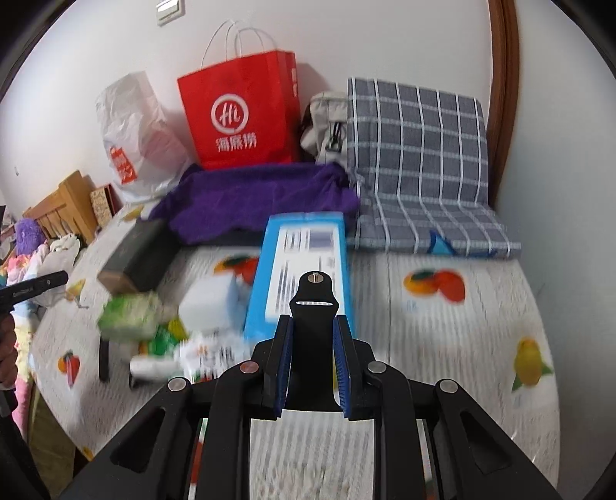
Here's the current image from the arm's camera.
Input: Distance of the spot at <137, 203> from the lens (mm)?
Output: 487 mm
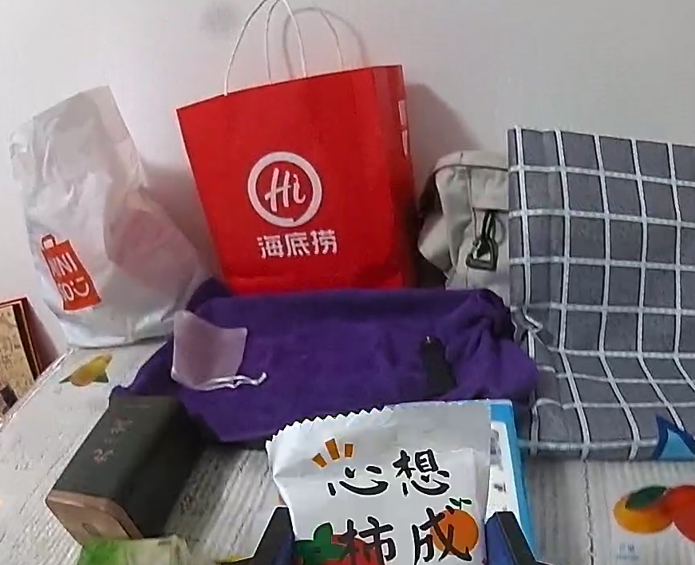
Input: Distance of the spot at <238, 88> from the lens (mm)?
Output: 610 mm
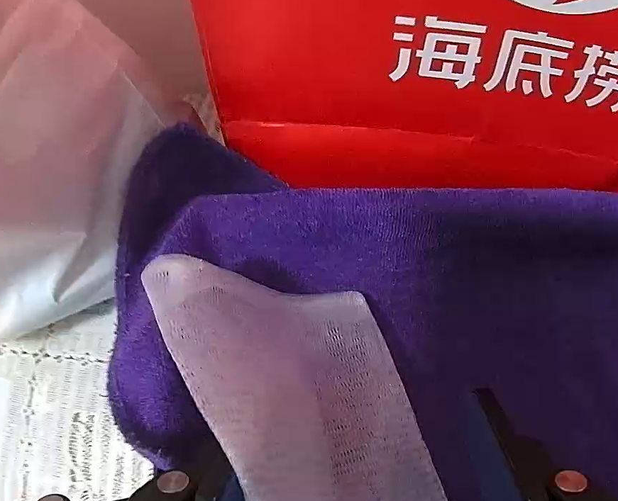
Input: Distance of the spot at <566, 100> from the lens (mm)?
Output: 136 mm
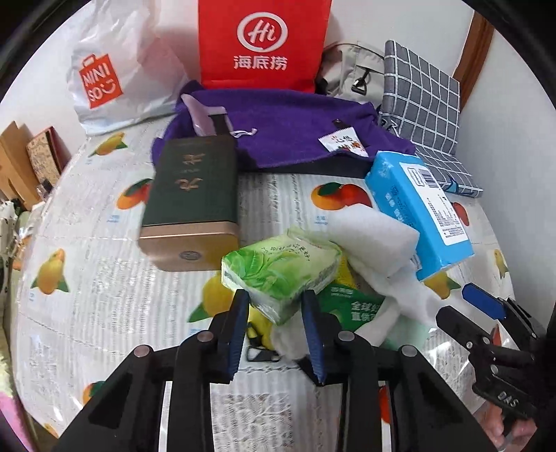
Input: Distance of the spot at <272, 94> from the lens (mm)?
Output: 333 mm
